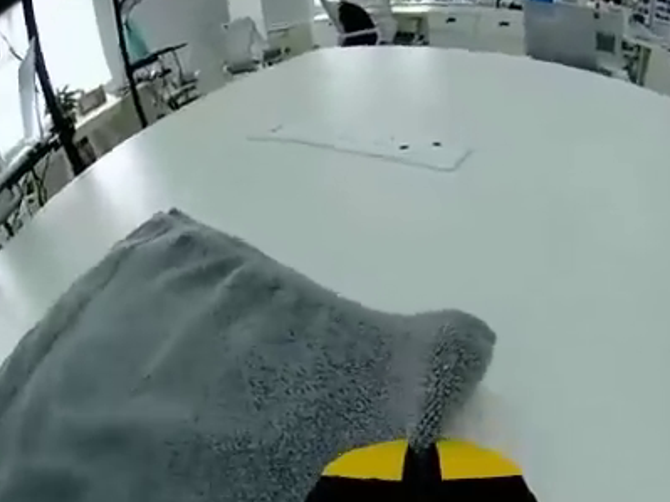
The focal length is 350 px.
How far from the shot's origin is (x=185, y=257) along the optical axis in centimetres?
24.5

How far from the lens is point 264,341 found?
17.1 centimetres

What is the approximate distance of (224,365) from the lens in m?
0.169

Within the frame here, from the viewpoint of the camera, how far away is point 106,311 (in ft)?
0.746

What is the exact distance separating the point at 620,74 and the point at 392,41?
1.599 metres

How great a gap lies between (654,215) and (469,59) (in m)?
0.589

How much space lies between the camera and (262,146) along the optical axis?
42.0 centimetres

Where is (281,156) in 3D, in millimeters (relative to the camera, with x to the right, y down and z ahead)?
(-62, -104, 382)

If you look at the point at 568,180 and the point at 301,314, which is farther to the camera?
the point at 568,180

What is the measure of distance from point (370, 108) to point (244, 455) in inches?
17.12

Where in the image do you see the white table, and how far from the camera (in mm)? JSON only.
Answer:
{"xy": [596, 245], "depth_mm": 195}

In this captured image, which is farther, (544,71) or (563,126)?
(544,71)

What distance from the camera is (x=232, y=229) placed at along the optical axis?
0.962 ft

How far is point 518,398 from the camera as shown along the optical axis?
138 mm

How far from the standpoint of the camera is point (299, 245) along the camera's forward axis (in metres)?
0.255

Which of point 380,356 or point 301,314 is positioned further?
point 301,314

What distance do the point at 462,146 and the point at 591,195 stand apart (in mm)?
137

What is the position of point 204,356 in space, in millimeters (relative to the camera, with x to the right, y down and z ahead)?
(-73, 54, 176)
